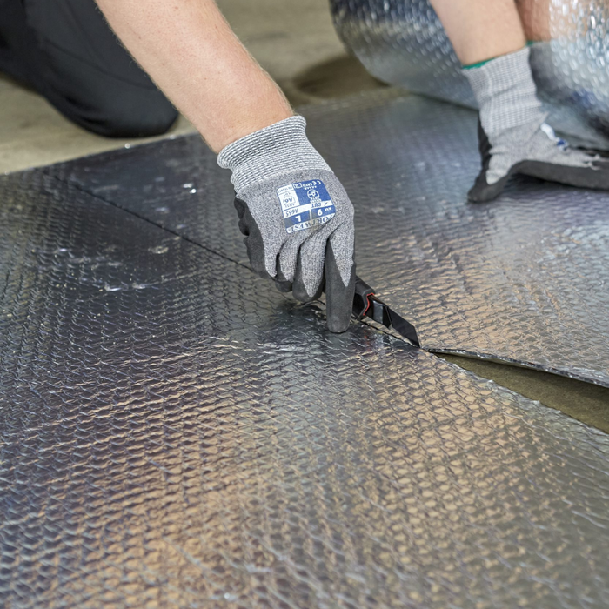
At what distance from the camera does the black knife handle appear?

96.8 cm

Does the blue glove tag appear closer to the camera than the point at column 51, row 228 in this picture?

yep

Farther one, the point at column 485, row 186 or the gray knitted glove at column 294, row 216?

the point at column 485, row 186

